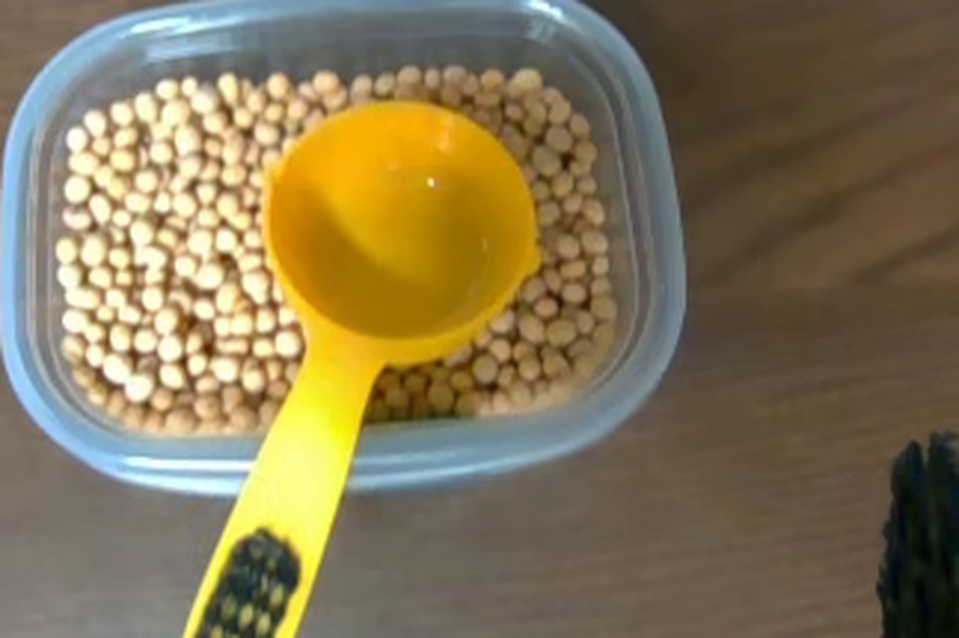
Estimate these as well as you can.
The yellow scoop at <399, 209> is located 156 mm from the end effector's fingertips.
The bowl at <366, 28> is located 175 mm from the end effector's fingertips.
